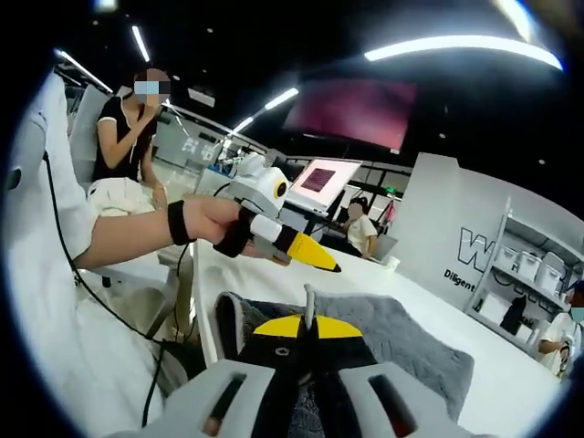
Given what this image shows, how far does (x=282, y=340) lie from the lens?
81 millimetres

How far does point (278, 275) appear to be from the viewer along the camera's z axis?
24.3 centimetres

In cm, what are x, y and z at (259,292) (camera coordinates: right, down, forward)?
(-4.4, 6.7, 19.0)

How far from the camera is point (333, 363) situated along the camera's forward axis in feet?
0.204

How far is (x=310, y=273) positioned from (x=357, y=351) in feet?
0.733

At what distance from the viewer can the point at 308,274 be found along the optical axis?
286 mm

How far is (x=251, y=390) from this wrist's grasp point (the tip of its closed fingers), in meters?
0.089

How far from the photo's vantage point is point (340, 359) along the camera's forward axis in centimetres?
6.5

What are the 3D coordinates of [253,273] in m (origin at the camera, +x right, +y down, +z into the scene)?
(-0.057, 0.054, 0.220)

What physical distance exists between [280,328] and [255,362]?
3.3 cm

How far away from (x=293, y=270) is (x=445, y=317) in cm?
44.1

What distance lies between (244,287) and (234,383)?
0.466ft

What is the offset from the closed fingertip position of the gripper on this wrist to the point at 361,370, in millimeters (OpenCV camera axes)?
(11, -3, -73)

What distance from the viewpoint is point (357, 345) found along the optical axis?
0.246 ft

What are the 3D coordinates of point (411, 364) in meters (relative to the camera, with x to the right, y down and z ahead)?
(0.118, 0.148, 0.144)

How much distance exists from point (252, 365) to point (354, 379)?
0.038 meters

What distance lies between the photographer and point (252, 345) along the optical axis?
0.073m

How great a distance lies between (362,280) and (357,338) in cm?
30.3

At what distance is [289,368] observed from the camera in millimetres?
61

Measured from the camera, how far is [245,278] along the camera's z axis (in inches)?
7.94
